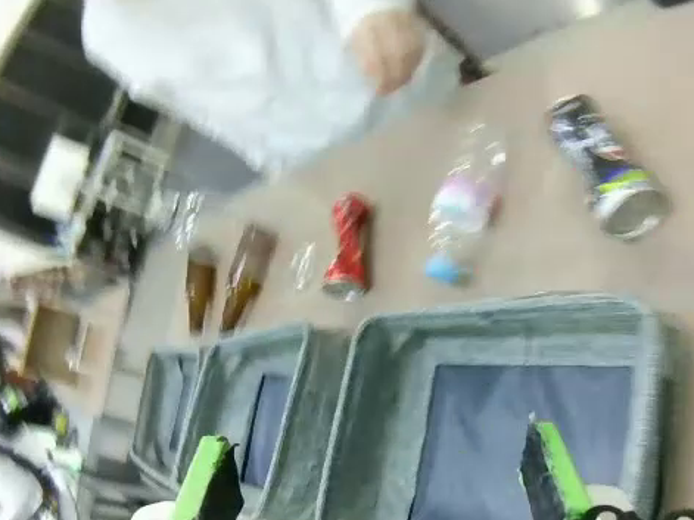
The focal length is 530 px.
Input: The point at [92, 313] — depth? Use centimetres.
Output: About 247.4 cm.
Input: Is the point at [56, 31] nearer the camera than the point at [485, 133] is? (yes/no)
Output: No.
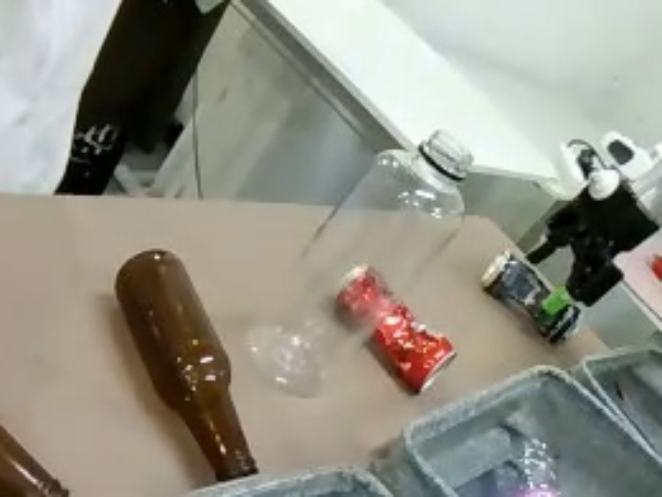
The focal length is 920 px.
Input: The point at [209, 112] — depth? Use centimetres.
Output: About 261.2 cm.
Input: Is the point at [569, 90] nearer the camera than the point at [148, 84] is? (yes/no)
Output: No.
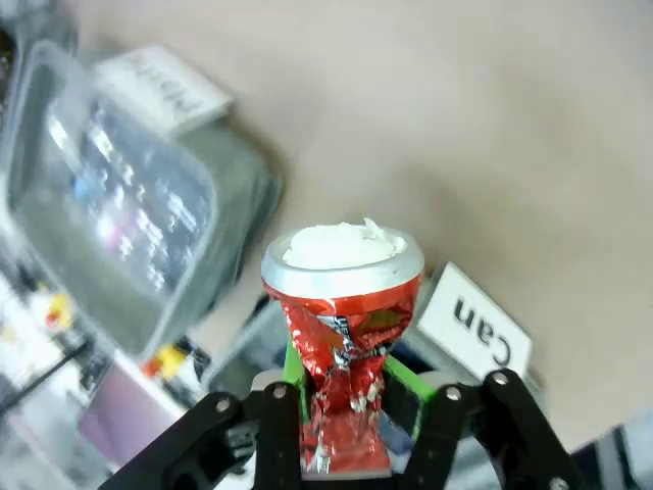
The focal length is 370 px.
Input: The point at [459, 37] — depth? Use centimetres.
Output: About 22.1 cm.
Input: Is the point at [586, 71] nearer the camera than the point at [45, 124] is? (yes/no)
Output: Yes.
